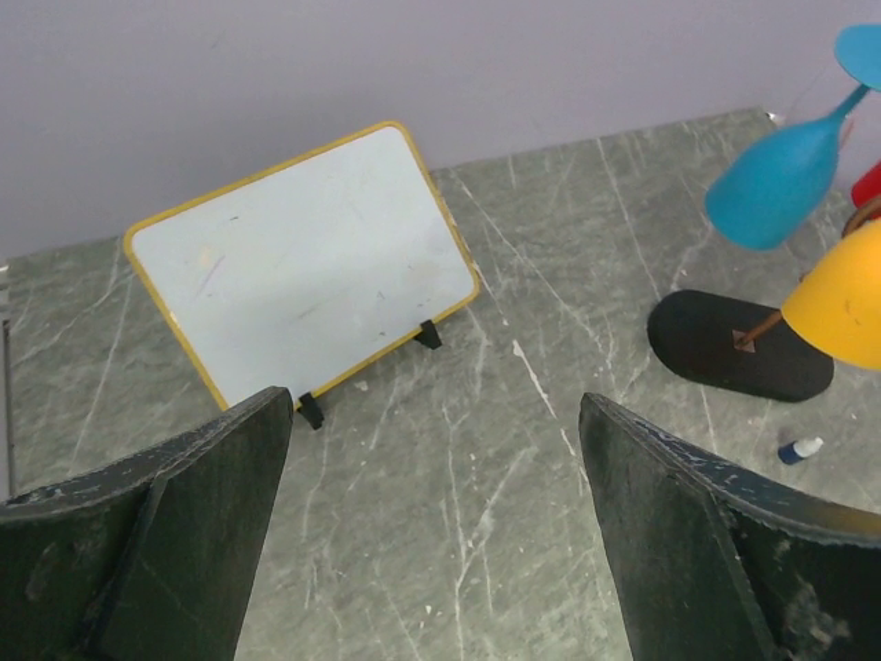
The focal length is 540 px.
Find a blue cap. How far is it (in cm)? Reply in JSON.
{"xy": [799, 449], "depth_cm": 55.7}
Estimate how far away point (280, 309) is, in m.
0.51
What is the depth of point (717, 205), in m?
0.49
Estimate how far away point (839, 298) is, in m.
0.36
